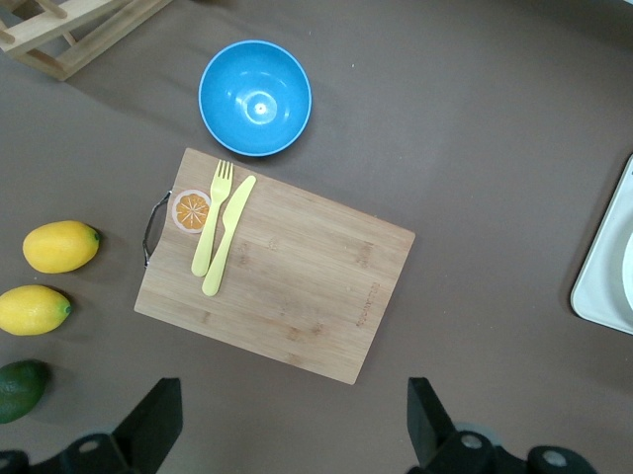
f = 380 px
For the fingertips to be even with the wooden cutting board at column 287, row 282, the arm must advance 37 centimetres.
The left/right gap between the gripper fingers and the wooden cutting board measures 4 centimetres to the left.
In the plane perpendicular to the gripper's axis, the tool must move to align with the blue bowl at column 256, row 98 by 7 centimetres to the left and 22 centimetres up.
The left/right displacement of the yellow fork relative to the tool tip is 13 centimetres to the left.
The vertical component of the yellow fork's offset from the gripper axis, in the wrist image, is 6 centimetres up.
